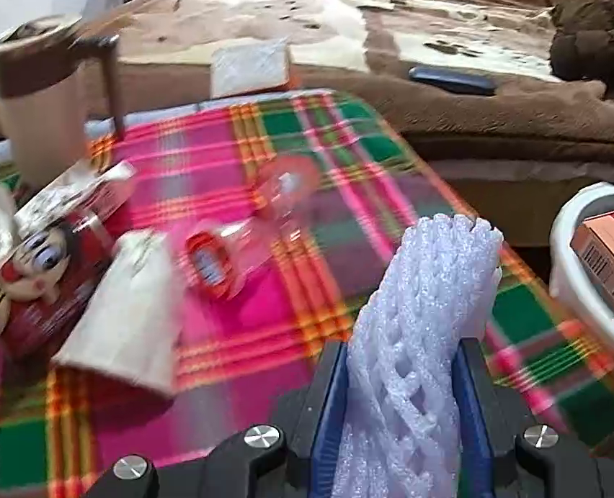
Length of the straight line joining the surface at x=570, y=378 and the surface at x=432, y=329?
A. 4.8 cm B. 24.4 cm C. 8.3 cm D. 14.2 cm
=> D
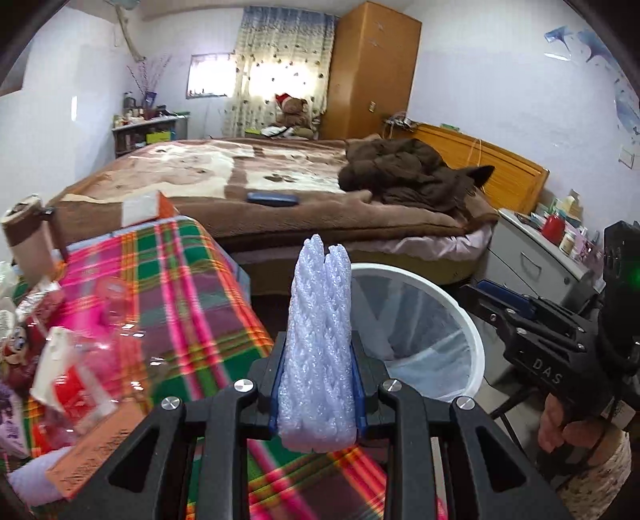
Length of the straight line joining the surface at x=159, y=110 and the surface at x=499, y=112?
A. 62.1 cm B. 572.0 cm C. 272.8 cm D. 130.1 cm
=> C
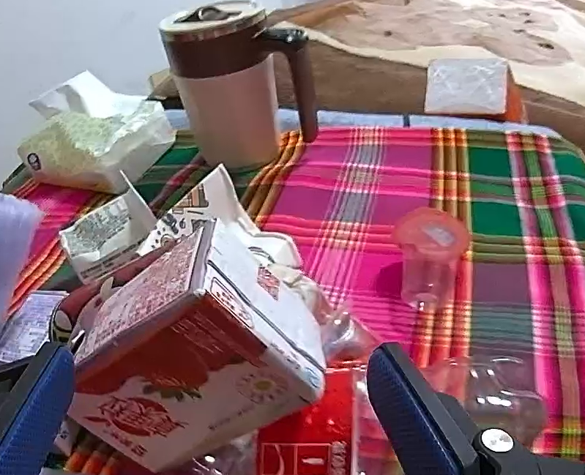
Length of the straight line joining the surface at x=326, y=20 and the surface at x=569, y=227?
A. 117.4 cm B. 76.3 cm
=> B
